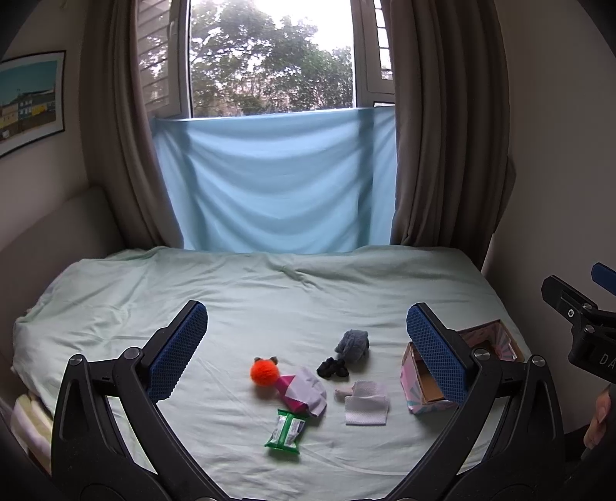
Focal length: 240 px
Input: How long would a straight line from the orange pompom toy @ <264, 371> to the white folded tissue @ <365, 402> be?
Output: ~25.6 centimetres
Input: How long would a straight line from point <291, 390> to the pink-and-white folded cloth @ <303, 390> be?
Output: ~3.4 centimetres
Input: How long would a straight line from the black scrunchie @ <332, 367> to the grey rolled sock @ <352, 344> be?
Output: ~8.3 centimetres
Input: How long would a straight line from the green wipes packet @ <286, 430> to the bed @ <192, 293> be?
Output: ~65.0 centimetres
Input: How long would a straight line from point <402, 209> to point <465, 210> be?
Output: ~35.9 centimetres
